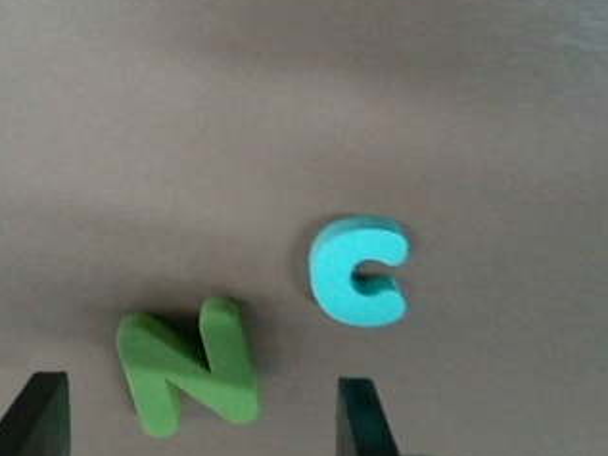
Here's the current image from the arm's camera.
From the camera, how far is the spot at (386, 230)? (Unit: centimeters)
Roughly 16.9 cm.
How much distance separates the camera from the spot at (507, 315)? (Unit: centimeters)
Somewhere near 18.7 cm.
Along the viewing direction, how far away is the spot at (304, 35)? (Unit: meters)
Depth: 0.158 m.
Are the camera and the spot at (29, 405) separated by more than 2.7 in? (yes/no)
yes
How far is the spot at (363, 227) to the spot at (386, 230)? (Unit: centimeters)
Best guess: 0.5 cm.
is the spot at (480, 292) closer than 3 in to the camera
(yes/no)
no
